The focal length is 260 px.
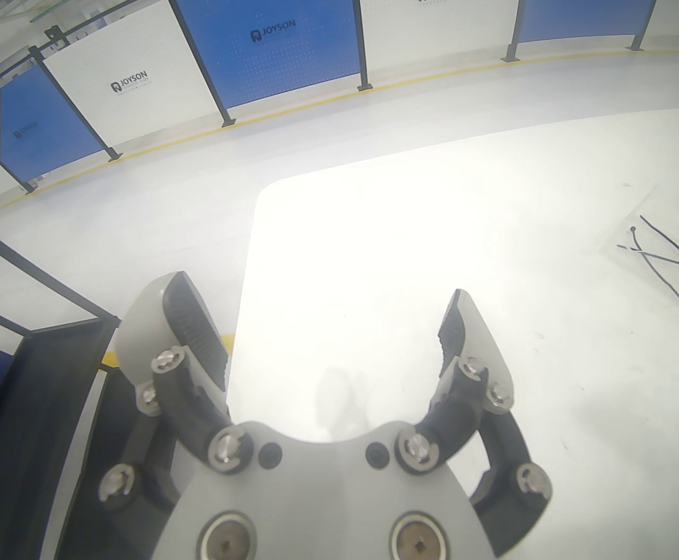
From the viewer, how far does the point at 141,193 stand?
2.098 m

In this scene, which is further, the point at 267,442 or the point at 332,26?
the point at 332,26

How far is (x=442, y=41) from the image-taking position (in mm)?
2233

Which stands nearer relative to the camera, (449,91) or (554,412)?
(554,412)

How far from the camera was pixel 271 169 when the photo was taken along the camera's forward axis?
1.880m

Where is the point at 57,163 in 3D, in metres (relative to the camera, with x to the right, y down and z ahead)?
(-3.221, -1.395, 2.742)

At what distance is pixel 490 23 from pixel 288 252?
3.293m

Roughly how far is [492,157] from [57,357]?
46.62 inches

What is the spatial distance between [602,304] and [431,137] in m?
1.868

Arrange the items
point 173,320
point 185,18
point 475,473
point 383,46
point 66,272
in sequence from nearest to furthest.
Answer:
point 173,320 → point 475,473 → point 66,272 → point 185,18 → point 383,46

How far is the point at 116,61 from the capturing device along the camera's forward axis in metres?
2.085

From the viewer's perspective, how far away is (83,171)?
2792mm

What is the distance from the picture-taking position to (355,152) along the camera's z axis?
1794 millimetres

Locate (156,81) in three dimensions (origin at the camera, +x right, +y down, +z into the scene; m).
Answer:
(-1.659, -1.911, 2.281)

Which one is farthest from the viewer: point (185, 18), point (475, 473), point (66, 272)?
point (185, 18)

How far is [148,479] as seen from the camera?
62 mm

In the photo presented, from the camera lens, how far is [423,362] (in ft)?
0.759

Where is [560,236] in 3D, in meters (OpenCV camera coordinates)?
(0.267, -0.051, 0.279)

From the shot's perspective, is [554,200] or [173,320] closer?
[173,320]

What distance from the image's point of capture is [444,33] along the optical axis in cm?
217.6

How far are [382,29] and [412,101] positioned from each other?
75.4cm

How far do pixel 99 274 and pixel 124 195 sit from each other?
0.973m

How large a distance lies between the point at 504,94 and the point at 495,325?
2.587m
